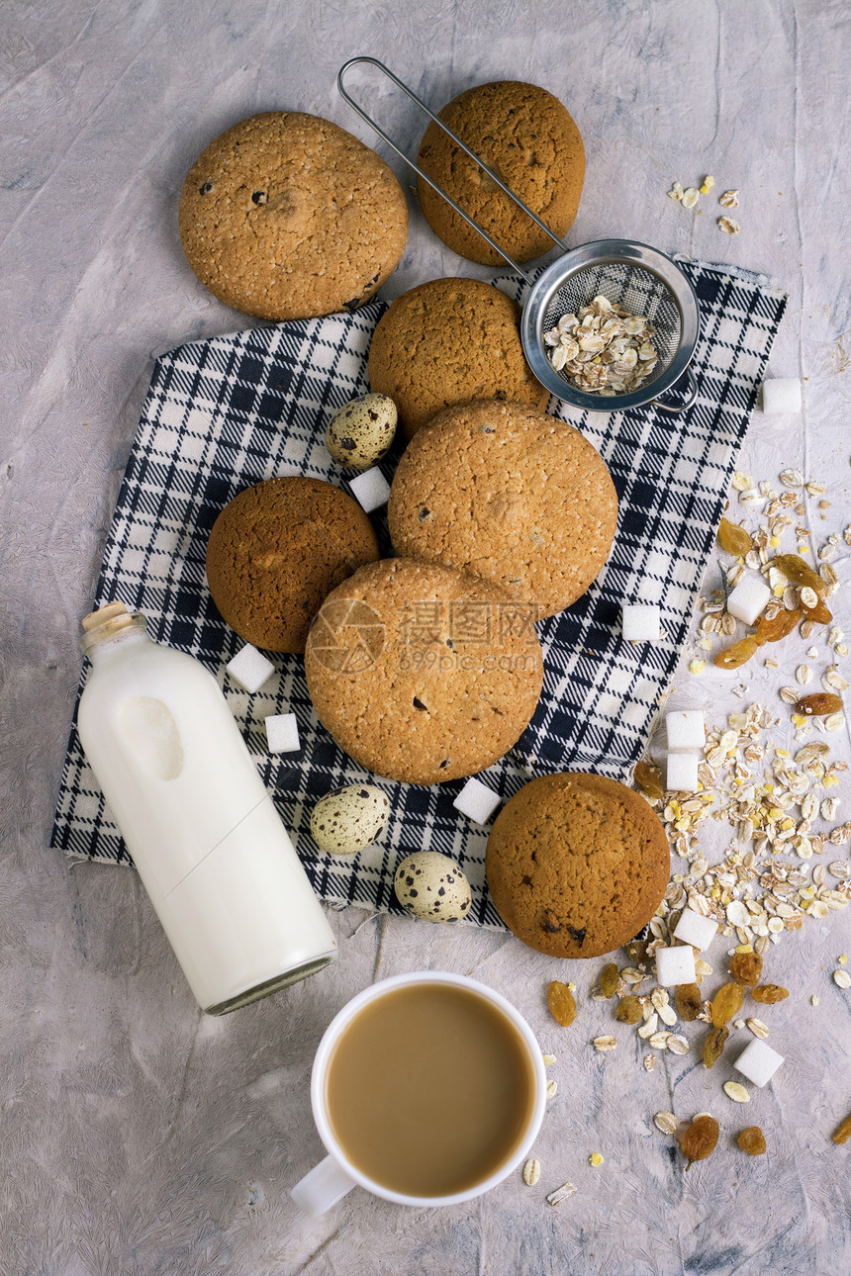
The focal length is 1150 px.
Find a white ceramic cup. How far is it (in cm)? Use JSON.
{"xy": [340, 1166], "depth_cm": 44.8}
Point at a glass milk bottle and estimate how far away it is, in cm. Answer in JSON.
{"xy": [197, 817], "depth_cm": 45.9}
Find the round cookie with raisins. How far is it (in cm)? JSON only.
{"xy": [423, 670], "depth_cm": 47.9}
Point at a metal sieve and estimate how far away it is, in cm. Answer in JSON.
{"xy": [580, 285], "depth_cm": 52.2}
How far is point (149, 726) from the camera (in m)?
0.46
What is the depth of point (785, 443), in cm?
53.8
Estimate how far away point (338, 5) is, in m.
0.54
